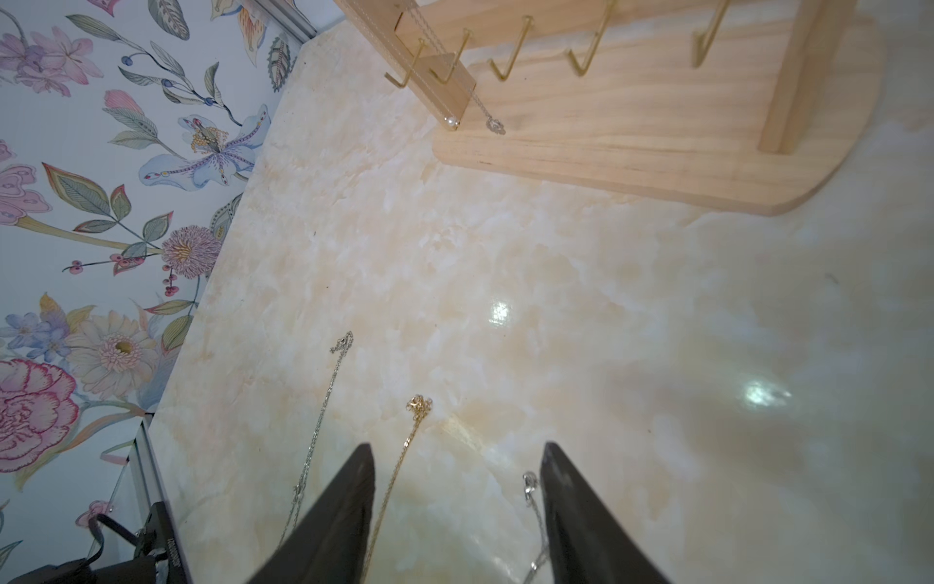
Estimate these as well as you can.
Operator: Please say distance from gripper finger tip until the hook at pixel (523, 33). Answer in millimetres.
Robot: 180 millimetres
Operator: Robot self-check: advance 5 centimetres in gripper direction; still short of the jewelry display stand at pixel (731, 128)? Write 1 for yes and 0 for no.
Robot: 1
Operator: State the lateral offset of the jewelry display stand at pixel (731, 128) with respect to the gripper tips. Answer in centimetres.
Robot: Right 13.0 centimetres
